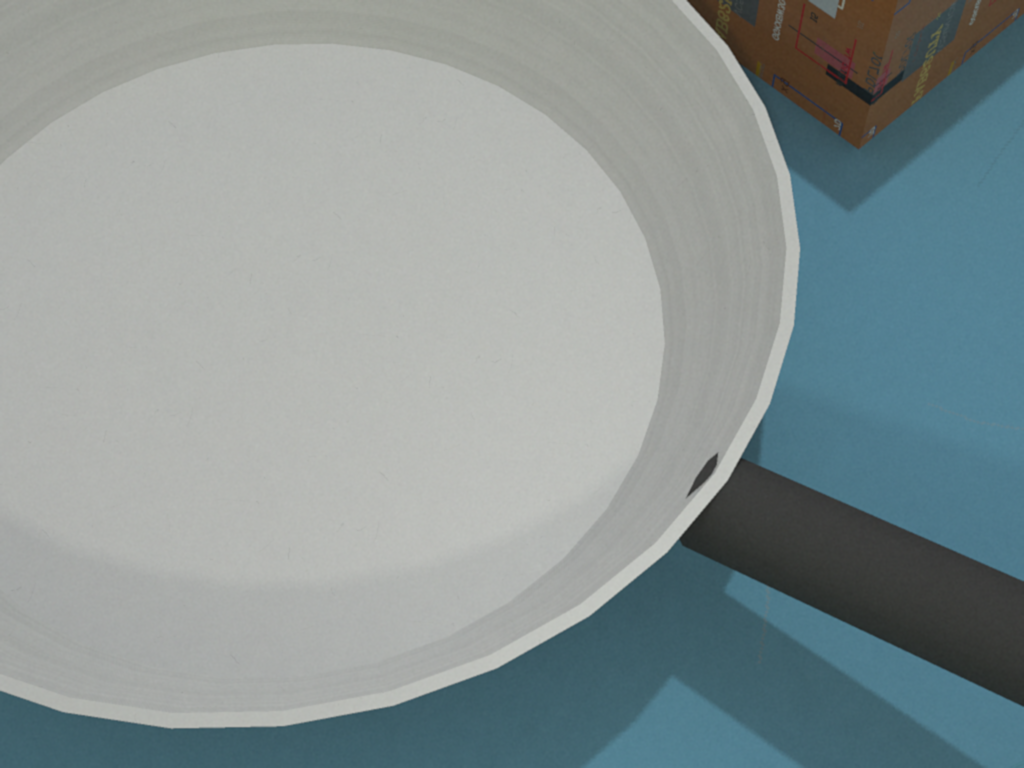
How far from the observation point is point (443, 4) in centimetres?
45.2

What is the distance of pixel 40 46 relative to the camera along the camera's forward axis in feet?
1.45

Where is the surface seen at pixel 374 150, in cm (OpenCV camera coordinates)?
(-3.6, -6.1, 44.3)

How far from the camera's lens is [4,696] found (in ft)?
1.20

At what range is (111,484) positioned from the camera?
1.280 feet

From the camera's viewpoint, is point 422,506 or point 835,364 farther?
point 835,364

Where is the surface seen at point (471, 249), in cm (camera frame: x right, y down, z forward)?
(-1.0, -3.4, 42.6)

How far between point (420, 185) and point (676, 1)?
0.08 metres

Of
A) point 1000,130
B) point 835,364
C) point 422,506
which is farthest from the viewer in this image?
point 1000,130

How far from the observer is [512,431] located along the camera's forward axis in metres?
0.40

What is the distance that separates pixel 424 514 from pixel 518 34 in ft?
0.45

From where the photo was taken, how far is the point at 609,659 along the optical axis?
0.37m

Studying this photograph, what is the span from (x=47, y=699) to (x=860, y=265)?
226mm

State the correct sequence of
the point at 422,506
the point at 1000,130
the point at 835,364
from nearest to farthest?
the point at 422,506 → the point at 835,364 → the point at 1000,130

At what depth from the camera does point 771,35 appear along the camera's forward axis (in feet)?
1.46

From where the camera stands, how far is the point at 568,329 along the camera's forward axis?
1.355 feet

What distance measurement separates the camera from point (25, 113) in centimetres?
44.3

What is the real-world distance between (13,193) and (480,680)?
18.0 cm

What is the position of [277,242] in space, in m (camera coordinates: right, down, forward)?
(-0.059, -0.036, 0.427)

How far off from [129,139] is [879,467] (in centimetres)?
21.1

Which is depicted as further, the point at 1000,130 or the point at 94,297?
the point at 1000,130

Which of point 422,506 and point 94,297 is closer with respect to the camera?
point 422,506

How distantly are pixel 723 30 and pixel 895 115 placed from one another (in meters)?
0.05
